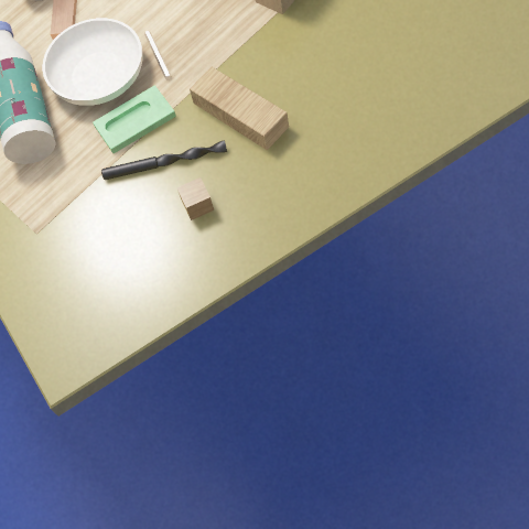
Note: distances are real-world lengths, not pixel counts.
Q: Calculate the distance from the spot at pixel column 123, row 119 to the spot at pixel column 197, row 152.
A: About 10.3 centimeters.
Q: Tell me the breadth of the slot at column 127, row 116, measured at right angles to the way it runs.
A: About 1.7 centimeters.
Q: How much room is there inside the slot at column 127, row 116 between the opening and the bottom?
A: About 0.7 centimeters.
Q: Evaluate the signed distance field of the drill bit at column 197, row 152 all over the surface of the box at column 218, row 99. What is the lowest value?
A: About 2.1 centimeters.
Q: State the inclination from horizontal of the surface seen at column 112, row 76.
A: About 0°.
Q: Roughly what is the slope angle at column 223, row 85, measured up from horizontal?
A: About 0°.
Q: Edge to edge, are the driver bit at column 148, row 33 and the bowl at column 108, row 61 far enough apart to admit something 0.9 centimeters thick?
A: Yes.
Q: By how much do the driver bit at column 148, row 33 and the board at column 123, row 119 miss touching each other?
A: About 1.6 centimeters.
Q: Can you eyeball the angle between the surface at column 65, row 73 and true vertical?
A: About 63°.
